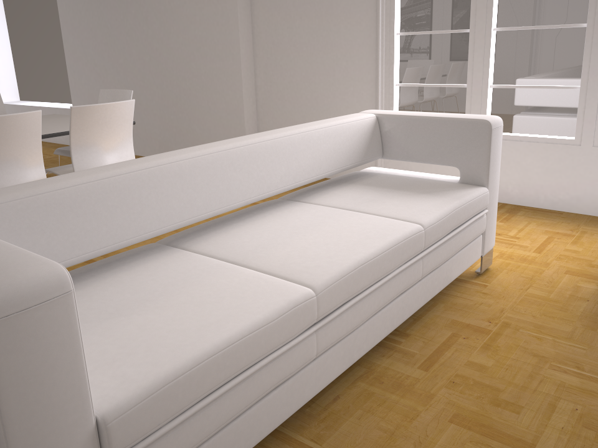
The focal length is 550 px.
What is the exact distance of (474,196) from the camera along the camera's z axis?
2.68 metres

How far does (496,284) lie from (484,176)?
0.57 meters

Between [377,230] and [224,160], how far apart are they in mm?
671

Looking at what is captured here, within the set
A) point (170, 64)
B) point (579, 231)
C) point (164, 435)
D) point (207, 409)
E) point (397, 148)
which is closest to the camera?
point (164, 435)

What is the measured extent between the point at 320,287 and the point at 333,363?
0.32 m

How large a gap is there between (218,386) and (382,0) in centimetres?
387

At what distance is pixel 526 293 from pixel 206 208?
1692mm

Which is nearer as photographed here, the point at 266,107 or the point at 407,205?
the point at 407,205

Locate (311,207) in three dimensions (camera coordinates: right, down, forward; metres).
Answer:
(0.06, -0.08, 2.53)

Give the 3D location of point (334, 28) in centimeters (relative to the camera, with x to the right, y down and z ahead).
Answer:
(31, -172, 483)

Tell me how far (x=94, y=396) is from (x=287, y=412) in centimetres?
68

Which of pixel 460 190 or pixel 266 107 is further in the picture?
pixel 266 107

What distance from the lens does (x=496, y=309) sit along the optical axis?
2.64 m

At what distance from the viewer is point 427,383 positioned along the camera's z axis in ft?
6.89

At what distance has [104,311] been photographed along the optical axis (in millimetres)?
1590

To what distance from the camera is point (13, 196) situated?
5.23 ft

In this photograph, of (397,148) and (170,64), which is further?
(170,64)

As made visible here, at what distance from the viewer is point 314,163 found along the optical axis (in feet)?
8.72

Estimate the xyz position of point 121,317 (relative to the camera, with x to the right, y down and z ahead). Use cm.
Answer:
(-50, 26, 155)

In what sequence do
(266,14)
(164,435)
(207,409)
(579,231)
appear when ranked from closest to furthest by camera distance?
1. (164,435)
2. (207,409)
3. (579,231)
4. (266,14)

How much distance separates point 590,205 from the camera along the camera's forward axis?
3931mm

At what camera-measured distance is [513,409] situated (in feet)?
6.36

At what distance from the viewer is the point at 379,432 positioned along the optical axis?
6.07 ft
